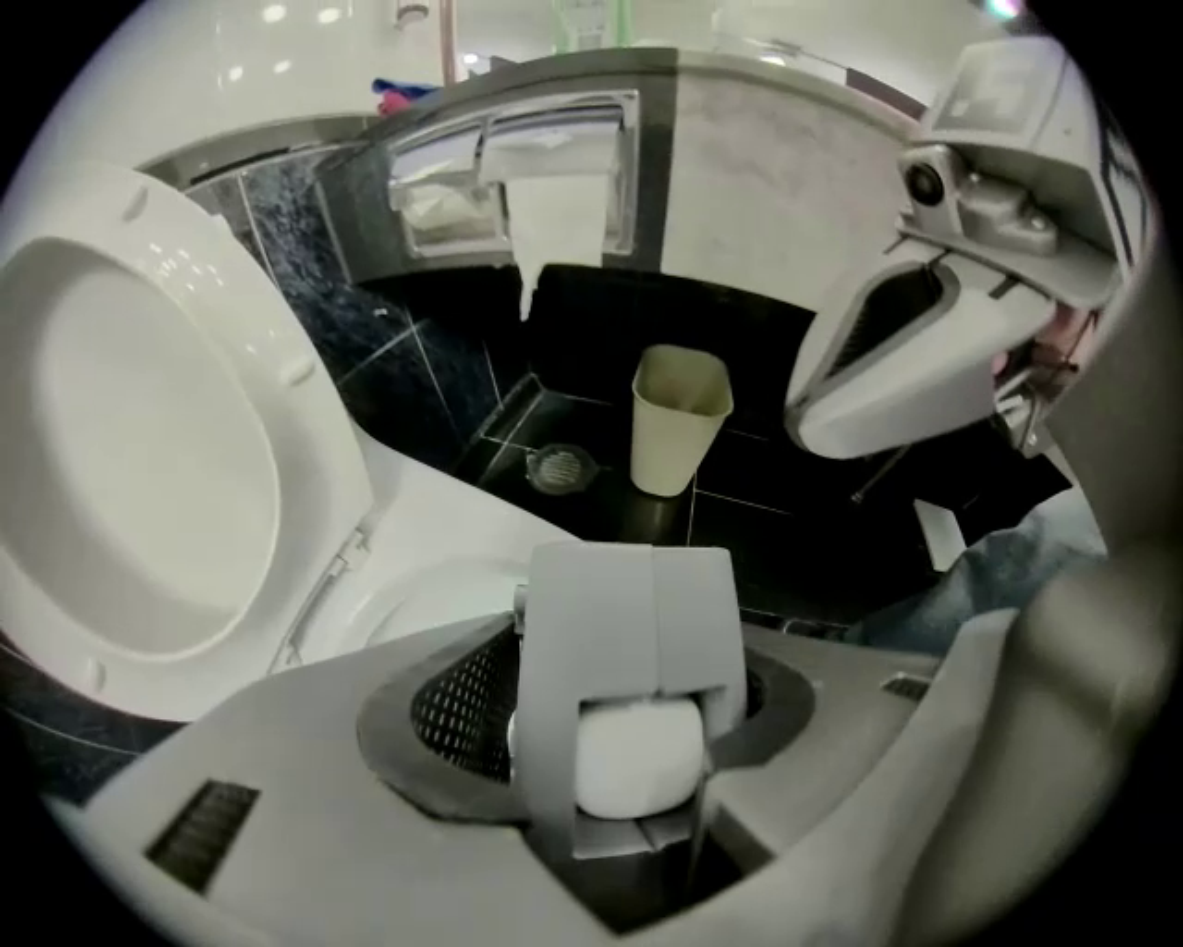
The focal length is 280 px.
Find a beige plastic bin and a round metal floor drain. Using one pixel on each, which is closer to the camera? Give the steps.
Beige plastic bin: pixel (677, 422), depth ≈ 51.3 cm
Round metal floor drain: pixel (561, 467), depth ≈ 82.7 cm
Depths: 51.3 < 82.7
Closer to the camera: beige plastic bin
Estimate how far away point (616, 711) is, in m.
0.061
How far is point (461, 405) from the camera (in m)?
0.777
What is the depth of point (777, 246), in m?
0.192
